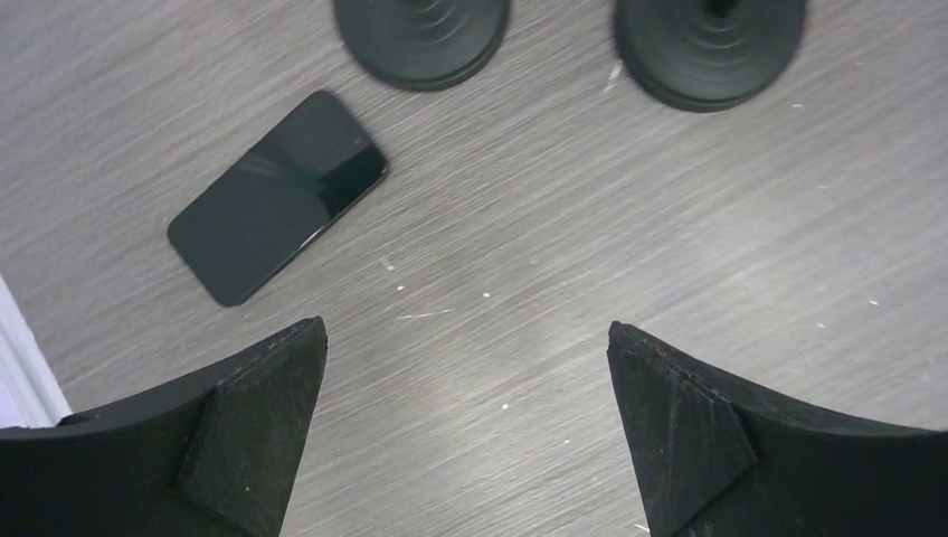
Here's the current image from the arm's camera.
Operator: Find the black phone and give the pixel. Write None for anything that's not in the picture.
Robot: (280, 196)
